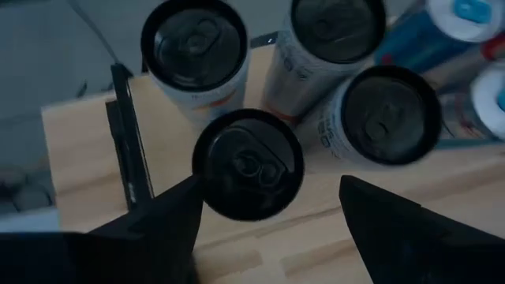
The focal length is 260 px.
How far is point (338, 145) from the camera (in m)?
0.140
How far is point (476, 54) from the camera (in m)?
0.233
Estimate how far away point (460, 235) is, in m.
0.059
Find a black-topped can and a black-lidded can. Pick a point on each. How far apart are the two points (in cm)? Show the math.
Black-topped can: pixel (371, 128), depth ≈ 13.1 cm
Black-lidded can: pixel (248, 156), depth ≈ 11.8 cm
Gap across the image ≈ 6.5 cm
Depth gap = 13.1 − 11.8 = 1.3 cm
Total distance = √(gap across the image² + depth gap²) = √(6.5² + 1.3²) = 6.6 cm
